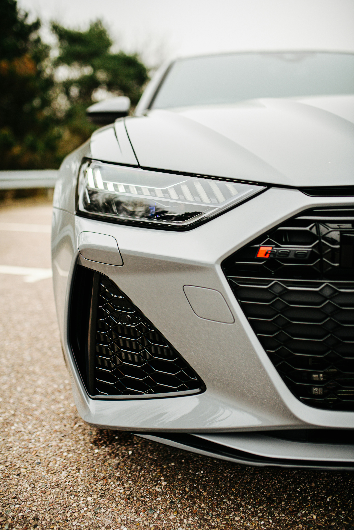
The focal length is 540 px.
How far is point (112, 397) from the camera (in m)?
1.624
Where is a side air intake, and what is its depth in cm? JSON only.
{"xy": [122, 345], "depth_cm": 160.9}
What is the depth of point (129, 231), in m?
1.572
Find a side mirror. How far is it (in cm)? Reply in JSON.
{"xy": [108, 110], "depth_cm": 250.4}
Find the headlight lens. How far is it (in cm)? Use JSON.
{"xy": [155, 195], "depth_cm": 159.9}
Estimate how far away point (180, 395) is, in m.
1.561
